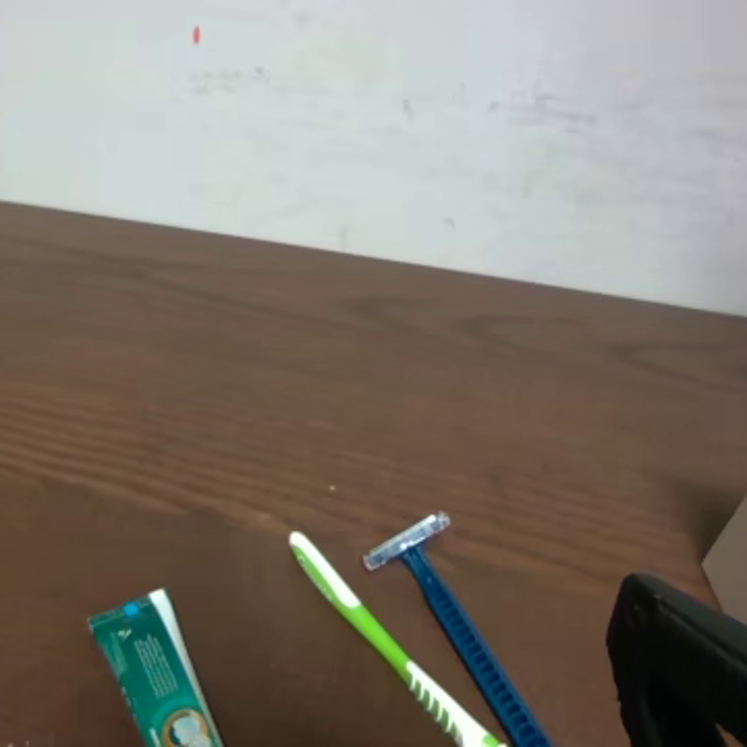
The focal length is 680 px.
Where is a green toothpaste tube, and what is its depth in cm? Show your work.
Location: (137, 633)
Opposite edges: (124, 694), (191, 667)
Apparent span = sqrt((191 - 124)^2 + (694 - 667)^2) = 72 px
True span: about 2.6 cm
Depth = focal length * true span / apparent span = 680 * 2.6 / 72 = 24.6 cm
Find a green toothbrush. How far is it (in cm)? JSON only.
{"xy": [451, 716], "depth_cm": 24.5}
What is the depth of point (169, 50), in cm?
54.8
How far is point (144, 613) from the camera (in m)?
0.274
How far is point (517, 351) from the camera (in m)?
0.493
